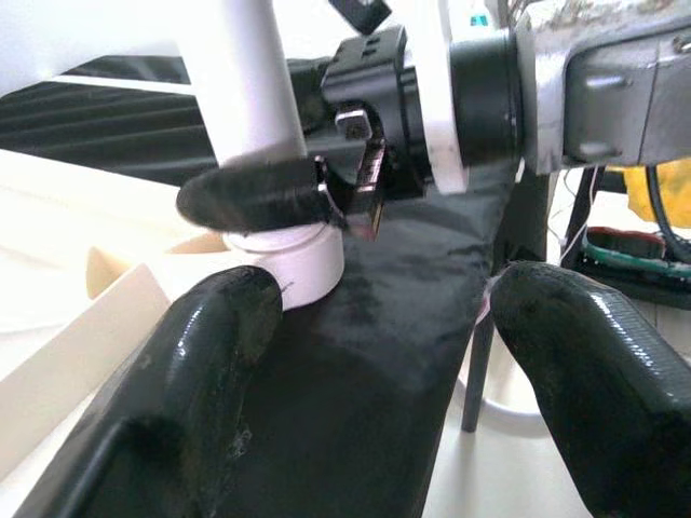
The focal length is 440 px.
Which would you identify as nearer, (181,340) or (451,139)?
(181,340)

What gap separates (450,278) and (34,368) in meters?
0.19

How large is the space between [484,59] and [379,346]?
0.12m

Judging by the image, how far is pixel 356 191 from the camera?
0.16 m

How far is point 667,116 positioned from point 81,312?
228mm

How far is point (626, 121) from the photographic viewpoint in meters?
0.13

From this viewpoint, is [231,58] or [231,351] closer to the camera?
[231,351]

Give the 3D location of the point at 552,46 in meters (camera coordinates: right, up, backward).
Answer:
(0.061, 0.064, -0.130)

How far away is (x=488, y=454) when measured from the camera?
0.82m

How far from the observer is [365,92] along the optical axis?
6.23 inches

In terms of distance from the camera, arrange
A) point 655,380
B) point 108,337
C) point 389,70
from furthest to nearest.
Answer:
point 108,337 → point 389,70 → point 655,380

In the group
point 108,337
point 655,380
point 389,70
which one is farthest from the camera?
point 108,337

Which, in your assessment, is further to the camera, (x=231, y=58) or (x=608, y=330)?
(x=231, y=58)

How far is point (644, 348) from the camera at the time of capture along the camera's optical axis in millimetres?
62

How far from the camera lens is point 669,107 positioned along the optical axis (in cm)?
12.5

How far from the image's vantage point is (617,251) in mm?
847

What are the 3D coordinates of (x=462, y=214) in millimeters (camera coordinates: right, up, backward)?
(68, 27, -260)

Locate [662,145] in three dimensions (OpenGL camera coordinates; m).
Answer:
(0.096, 0.035, -0.133)

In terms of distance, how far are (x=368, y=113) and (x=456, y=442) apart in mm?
822

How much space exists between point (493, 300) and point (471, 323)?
108 millimetres

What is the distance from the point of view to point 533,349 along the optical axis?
8.5cm

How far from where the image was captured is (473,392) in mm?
796
